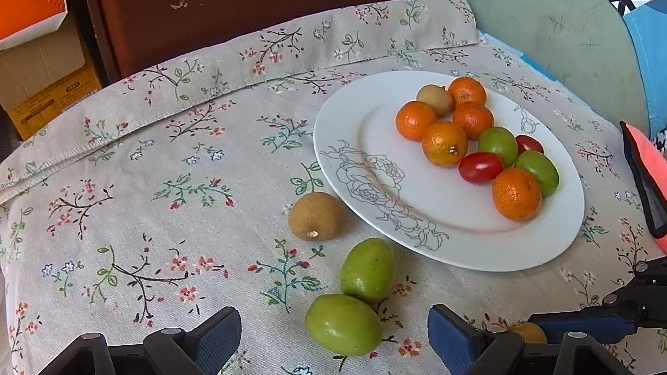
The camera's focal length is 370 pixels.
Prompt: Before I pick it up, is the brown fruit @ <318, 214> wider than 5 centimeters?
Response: Nope.

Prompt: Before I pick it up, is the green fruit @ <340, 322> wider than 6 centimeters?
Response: Nope.

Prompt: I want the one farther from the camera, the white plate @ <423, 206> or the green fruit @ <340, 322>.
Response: The white plate.

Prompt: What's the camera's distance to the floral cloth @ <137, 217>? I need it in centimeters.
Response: 21.0 centimeters.

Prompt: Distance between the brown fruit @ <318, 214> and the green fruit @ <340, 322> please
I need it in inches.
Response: 2.4 inches.

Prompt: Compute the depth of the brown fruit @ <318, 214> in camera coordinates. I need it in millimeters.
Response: 196 millimeters.

